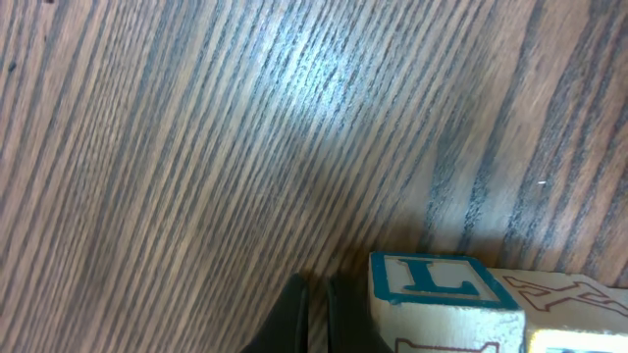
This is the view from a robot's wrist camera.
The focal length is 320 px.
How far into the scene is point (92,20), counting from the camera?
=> 0.099m.
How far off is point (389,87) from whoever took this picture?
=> 0.088m.
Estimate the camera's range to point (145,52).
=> 0.098m.
